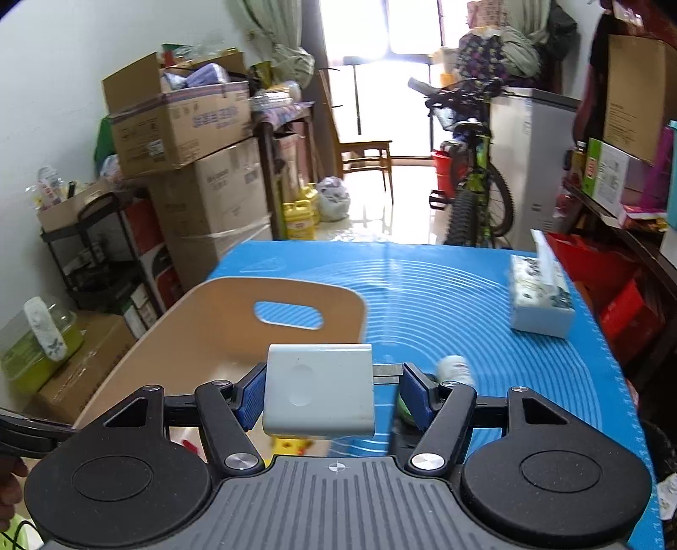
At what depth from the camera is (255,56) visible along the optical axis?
1.502 meters

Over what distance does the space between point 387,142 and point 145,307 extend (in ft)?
5.412

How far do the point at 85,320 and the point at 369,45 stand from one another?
3098 millimetres

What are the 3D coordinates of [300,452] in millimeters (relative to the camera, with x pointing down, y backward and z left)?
(138, -258, 34)

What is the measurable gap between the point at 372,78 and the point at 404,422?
3.167 metres

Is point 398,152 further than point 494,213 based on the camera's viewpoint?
Yes

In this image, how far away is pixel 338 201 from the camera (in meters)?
1.824

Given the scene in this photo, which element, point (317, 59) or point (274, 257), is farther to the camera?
point (317, 59)

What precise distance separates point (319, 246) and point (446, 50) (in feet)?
7.944

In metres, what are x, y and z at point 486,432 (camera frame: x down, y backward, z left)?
(0.140, -0.285, -0.156)

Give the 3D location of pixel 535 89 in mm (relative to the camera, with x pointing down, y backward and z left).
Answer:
(-897, -942, -847)

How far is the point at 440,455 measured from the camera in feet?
0.196

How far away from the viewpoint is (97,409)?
20.6cm

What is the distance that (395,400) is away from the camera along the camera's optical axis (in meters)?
0.325

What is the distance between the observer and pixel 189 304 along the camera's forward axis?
327 millimetres

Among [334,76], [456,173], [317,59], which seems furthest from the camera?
[334,76]

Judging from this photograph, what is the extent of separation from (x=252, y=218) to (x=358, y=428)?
1.202 metres

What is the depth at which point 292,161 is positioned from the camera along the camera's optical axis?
1.603 m

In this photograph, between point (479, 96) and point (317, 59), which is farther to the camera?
point (317, 59)

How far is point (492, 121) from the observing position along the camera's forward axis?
61.71 inches

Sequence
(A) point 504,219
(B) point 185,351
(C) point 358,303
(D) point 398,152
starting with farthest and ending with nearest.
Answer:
(D) point 398,152 > (A) point 504,219 > (B) point 185,351 > (C) point 358,303

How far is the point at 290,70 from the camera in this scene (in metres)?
1.467

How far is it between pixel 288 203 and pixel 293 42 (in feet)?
3.466
